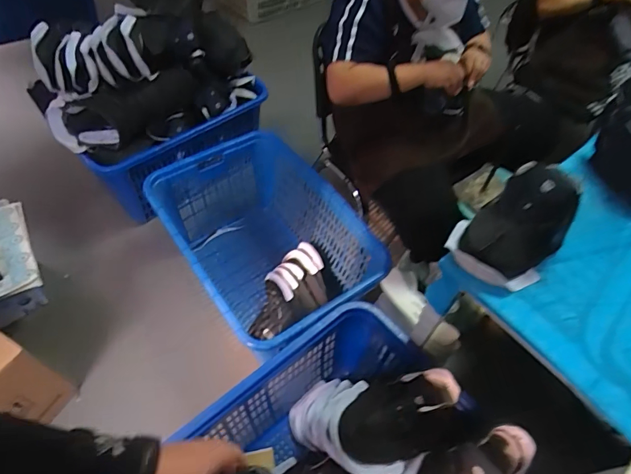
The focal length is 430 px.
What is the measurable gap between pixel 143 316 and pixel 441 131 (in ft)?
4.275

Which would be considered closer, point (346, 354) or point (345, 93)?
point (345, 93)

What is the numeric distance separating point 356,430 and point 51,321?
1209 mm

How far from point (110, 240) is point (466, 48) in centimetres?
157.2

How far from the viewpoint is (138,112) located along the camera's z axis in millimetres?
1488

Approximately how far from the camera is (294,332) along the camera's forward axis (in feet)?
3.698

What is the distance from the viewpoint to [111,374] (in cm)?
153.3

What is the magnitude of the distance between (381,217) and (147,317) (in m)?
1.052

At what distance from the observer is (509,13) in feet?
6.654

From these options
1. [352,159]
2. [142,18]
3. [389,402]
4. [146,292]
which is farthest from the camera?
[146,292]

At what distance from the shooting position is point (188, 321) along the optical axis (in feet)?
5.447

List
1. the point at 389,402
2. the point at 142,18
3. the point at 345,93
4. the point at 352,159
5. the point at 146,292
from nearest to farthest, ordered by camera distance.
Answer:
1. the point at 389,402
2. the point at 345,93
3. the point at 142,18
4. the point at 352,159
5. the point at 146,292

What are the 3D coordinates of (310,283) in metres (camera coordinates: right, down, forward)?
(-0.019, 0.162, 1.486)

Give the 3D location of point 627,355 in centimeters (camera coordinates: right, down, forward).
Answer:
(54.3, 20.6, 74.1)

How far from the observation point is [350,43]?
3.592 ft

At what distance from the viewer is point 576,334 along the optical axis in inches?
29.87

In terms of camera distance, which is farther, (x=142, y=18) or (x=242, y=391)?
(x=142, y=18)

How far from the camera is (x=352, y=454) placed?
92.5 cm

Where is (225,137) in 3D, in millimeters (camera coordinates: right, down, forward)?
(-346, -383, 1630)

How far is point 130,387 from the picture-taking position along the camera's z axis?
4.949ft

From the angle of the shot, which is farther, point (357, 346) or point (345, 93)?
point (357, 346)

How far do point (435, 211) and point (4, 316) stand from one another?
1512mm

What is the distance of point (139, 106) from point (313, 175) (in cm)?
65.7
